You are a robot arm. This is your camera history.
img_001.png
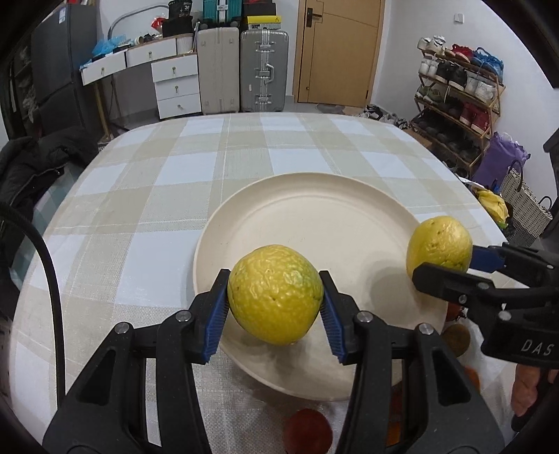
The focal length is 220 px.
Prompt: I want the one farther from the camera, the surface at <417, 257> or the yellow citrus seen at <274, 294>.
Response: the surface at <417, 257>

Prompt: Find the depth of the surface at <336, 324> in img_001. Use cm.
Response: 7.4cm

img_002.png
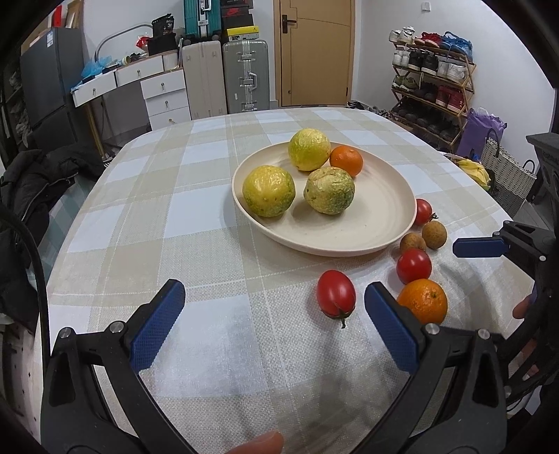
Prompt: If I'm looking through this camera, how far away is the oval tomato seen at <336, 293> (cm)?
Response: 15.2cm

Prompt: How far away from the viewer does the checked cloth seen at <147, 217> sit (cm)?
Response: 26.0cm

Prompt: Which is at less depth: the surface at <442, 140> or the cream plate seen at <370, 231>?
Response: the cream plate seen at <370, 231>

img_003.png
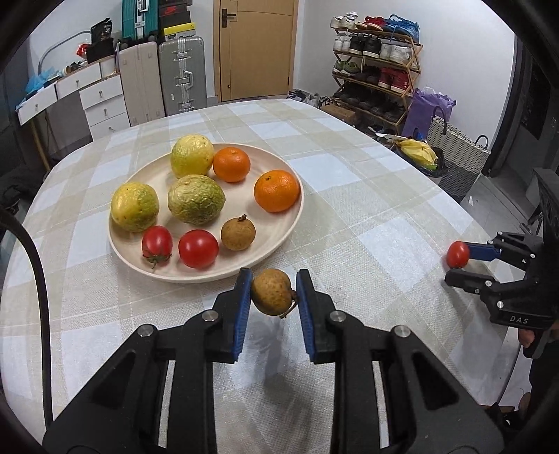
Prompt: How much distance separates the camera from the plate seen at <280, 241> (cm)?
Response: 18.2cm

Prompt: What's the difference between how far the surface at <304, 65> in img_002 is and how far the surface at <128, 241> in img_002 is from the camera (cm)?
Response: 189.4cm

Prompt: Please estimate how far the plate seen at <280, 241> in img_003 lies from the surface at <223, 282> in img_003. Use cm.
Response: 6.5cm

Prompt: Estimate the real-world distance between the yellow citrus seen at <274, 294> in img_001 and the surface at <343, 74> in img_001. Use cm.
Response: 279.9cm

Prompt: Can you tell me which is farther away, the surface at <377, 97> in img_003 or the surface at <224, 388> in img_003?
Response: the surface at <377, 97> in img_003

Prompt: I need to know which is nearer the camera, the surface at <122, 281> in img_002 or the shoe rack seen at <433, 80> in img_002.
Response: the surface at <122, 281> in img_002

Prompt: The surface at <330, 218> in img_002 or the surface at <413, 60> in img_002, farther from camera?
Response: the surface at <413, 60> in img_002

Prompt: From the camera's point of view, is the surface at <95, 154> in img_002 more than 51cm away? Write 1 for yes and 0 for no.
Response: 1

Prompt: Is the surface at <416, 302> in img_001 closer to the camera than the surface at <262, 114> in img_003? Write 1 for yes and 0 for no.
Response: 1

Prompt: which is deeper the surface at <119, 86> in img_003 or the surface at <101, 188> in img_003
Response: the surface at <119, 86> in img_003

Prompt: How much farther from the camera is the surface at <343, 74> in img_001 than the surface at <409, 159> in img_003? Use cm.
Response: 123.0cm

